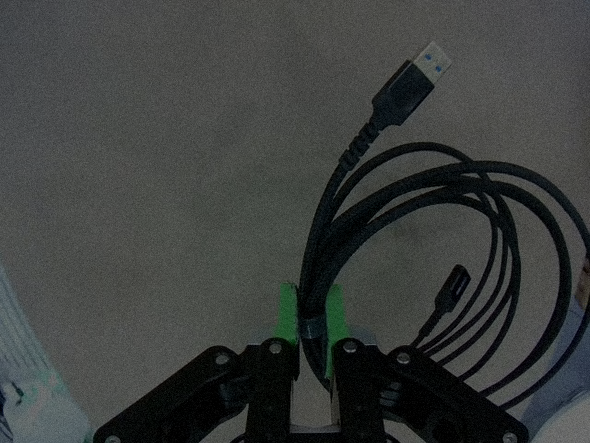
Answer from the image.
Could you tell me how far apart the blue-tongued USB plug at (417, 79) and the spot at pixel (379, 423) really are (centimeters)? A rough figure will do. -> Approx. 11 cm
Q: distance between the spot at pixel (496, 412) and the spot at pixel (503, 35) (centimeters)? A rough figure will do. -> Approx. 25 cm
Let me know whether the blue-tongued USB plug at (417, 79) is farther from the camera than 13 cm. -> No
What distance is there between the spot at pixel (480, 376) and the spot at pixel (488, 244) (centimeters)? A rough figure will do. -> Approx. 17 cm
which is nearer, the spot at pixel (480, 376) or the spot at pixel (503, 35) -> The spot at pixel (503, 35)
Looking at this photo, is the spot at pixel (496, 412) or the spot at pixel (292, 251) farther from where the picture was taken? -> The spot at pixel (292, 251)
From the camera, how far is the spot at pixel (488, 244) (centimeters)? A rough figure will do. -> Approx. 25 cm
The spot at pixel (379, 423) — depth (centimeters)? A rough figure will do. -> Approx. 7 cm
